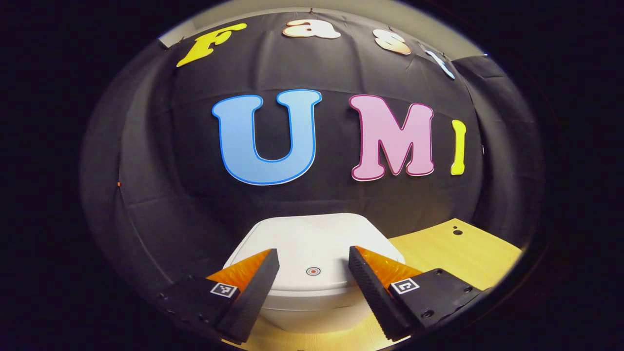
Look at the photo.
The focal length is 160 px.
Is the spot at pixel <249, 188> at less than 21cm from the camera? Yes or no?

No

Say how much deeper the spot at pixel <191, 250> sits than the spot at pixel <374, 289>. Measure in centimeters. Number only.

41.5

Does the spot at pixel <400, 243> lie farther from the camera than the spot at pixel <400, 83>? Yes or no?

Yes

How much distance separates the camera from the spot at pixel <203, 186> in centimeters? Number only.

45.1

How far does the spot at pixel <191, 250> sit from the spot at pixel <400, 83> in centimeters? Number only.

116.1

